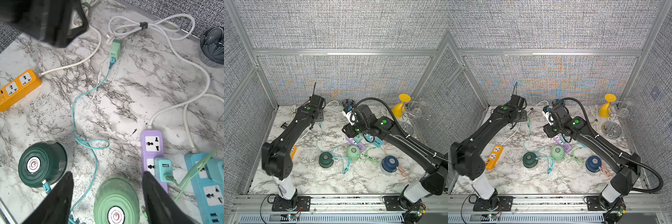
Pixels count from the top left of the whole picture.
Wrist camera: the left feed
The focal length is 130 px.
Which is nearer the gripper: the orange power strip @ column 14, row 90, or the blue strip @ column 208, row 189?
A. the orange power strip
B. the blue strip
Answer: B. the blue strip
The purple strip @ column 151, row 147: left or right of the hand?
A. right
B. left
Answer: A. right
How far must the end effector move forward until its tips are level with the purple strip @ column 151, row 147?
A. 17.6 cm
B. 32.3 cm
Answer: A. 17.6 cm
